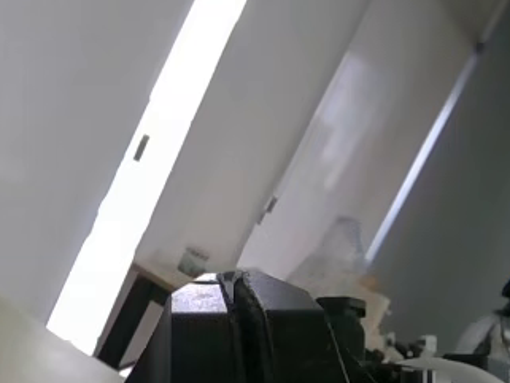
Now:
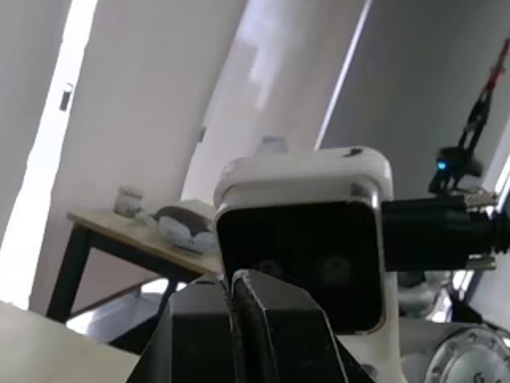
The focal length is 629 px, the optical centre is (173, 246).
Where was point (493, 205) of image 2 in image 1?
moved
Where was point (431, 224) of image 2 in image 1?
moved
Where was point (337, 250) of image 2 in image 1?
moved
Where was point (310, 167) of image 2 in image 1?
moved
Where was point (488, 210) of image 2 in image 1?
moved
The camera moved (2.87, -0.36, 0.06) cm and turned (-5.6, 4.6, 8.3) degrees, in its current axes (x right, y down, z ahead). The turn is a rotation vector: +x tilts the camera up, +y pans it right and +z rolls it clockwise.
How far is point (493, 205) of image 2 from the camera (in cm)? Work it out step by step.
In image 1: it moved, so can't triangulate
Estimated depth ≈ 16.8 cm
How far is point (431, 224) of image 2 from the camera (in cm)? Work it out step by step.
In image 1: it moved, so can't triangulate
Estimated depth ≈ 16.8 cm
